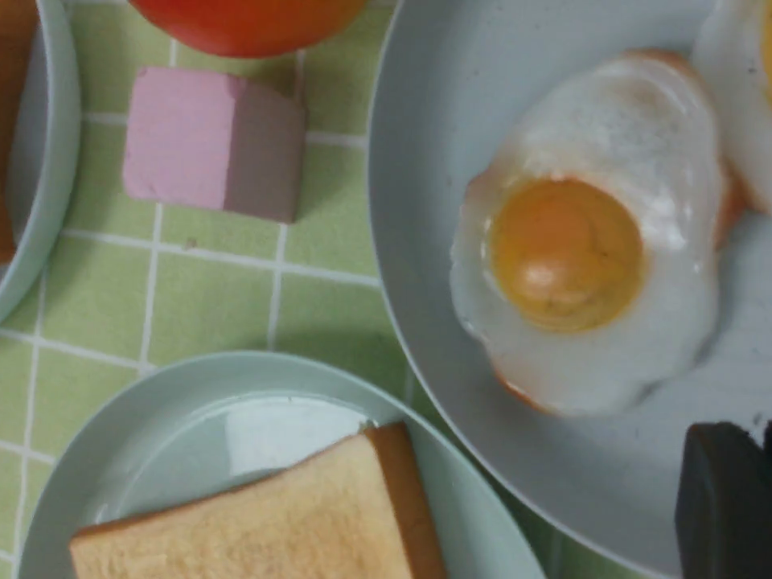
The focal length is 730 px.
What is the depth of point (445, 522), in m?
0.201
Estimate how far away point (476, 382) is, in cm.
19.2
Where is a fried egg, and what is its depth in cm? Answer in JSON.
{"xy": [596, 206], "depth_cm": 17.9}
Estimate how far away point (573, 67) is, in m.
0.188
